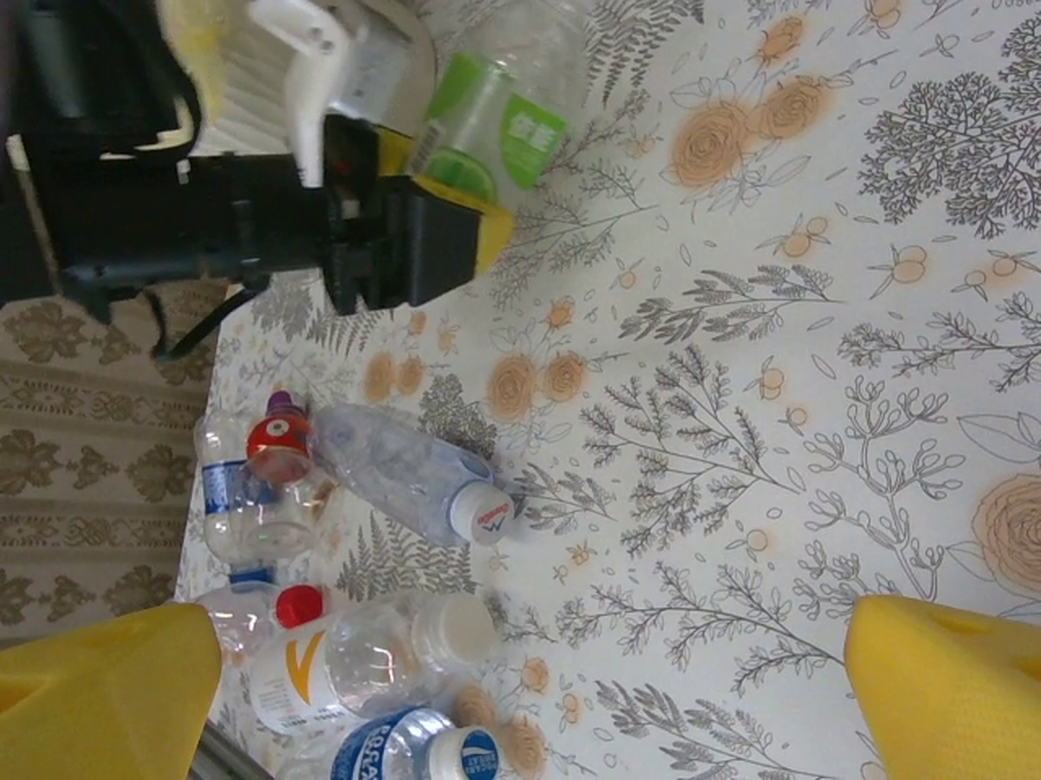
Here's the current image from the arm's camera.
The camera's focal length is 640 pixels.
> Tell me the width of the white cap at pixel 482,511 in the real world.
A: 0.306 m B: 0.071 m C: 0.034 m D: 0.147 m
C: 0.034 m
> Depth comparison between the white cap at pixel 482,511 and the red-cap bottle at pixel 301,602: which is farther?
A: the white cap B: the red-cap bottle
B: the red-cap bottle
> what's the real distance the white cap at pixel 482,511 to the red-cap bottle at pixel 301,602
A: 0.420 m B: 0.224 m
B: 0.224 m
